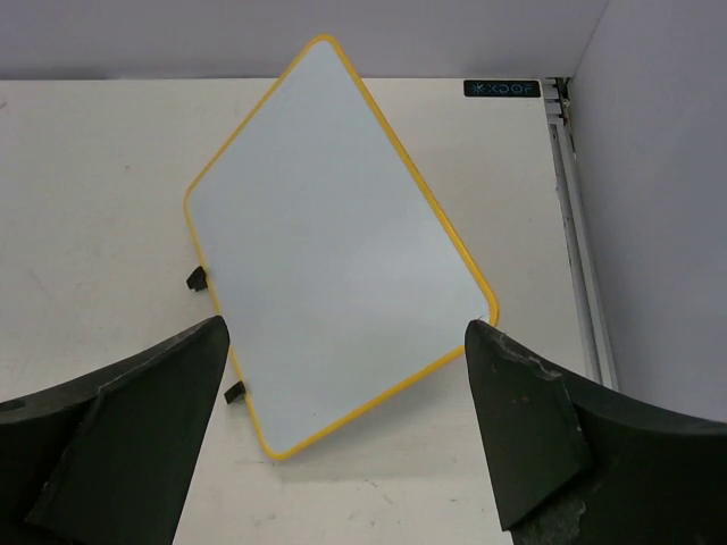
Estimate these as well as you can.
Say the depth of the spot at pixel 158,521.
10.2 cm
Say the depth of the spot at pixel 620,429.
6.5 cm
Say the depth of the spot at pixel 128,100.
67.0 cm
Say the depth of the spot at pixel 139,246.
56.9 cm
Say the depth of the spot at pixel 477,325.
14.3 cm
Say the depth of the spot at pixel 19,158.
63.5 cm
